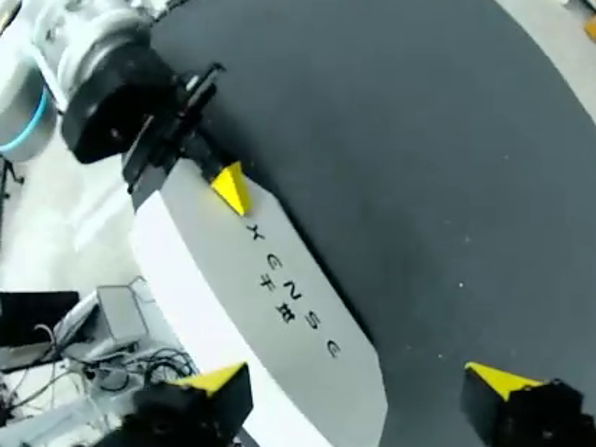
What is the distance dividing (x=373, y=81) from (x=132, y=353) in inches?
48.36

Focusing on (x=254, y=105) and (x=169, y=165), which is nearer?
(x=169, y=165)

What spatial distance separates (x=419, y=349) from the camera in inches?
11.53

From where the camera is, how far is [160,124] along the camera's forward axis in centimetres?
21.3

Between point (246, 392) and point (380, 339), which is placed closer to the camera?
point (246, 392)

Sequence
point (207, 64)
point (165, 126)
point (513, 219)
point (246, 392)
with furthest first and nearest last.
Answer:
point (207, 64) → point (513, 219) → point (165, 126) → point (246, 392)

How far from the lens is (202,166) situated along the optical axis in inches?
8.71

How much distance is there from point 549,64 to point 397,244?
0.416 metres

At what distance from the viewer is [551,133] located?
0.985ft

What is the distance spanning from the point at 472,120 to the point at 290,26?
311mm

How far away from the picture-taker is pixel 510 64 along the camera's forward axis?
0.331m

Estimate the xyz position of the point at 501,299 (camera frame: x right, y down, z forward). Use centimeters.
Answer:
(23.1, 8.5, 28.2)

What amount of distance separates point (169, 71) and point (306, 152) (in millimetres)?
192

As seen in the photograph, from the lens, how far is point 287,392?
0.148 m

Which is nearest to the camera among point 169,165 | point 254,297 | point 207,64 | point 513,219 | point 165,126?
point 254,297

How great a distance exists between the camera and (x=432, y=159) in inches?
12.94

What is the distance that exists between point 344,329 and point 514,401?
0.205 m

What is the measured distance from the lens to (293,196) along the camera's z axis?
1.159 feet

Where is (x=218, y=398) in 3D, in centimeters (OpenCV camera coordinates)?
(-2.6, 5.0, 7.6)

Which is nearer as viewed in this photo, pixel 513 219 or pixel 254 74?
pixel 513 219

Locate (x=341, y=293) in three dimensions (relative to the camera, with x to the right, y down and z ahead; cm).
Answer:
(4.7, 7.7, 32.2)

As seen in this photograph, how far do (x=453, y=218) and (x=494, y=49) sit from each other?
298 millimetres

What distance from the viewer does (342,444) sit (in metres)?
0.144
